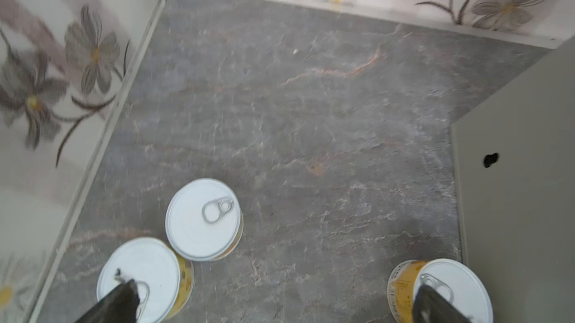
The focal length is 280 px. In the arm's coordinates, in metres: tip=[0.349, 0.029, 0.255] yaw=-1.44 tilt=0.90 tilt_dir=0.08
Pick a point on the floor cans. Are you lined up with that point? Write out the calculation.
Floor cans: at (204, 220)
Going straight down, the gripper lands at: (257, 281)
Error right in the picture ~ -0.055 m
Error up in the picture ~ 0.055 m
Picture right, in the arm's axes = (cos(yaw), sin(yaw)) = (cos(-1.44), sin(-1.44)) = (0.130, -0.991)
Picture up, in the arm's axes = (-sin(yaw), cos(yaw)) = (0.991, 0.130)
Move = error right * picture right + error up * picture up = -0.055 * (0.130, -0.991) + 0.055 * (0.991, 0.130) = (0.047, 0.062) m
Goal = tip + move = (0.349, 0.029) + (0.047, 0.062) = (0.396, 0.091) m
Distance to move = sqrt(0.047**2 + 0.062**2) = 0.078 m
Lined up (within 0.02 m)? 0.078 >= 0.02, so no
